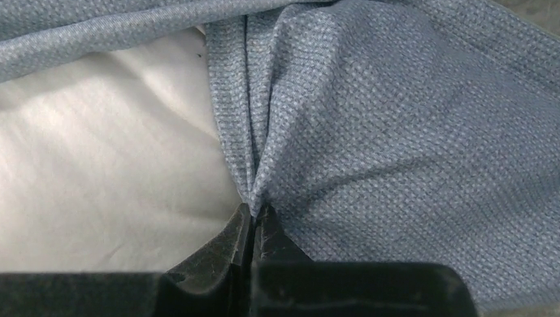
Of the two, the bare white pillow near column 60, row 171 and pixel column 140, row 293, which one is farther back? bare white pillow near column 60, row 171
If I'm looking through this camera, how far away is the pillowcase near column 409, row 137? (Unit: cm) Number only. 13.5
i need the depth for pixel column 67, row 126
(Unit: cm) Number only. 14.6
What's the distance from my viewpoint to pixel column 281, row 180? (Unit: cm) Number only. 13.3
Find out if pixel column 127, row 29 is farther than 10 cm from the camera yes
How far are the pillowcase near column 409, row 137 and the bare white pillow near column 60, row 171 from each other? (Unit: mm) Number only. 143
